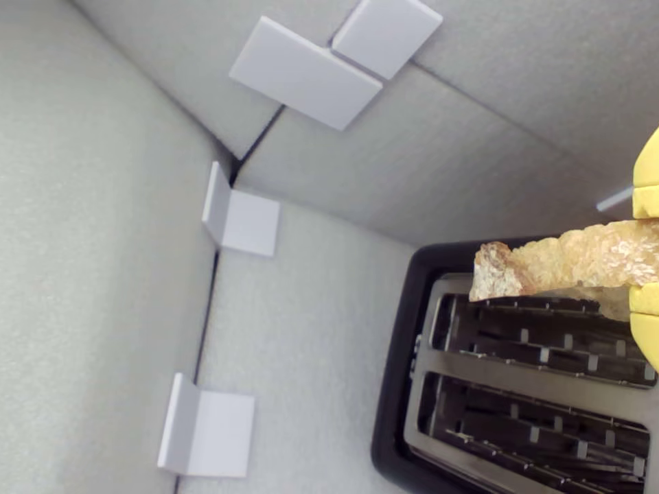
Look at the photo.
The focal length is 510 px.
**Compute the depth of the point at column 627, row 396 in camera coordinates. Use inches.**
12.4 inches

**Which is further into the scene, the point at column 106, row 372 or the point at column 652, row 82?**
the point at column 652, row 82

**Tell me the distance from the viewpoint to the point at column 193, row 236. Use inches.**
21.3 inches

